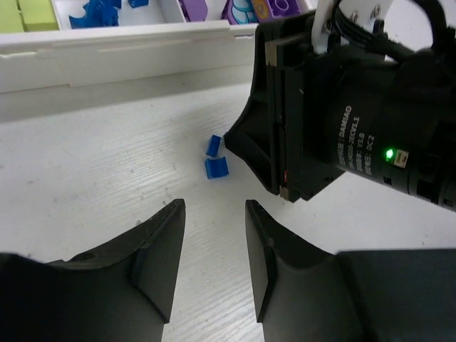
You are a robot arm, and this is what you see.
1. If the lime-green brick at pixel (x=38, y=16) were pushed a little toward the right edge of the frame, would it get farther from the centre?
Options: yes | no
no
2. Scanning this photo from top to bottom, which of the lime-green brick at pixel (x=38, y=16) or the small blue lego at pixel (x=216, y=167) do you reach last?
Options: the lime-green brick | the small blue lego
the small blue lego
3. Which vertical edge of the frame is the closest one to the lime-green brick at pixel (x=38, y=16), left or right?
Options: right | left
left
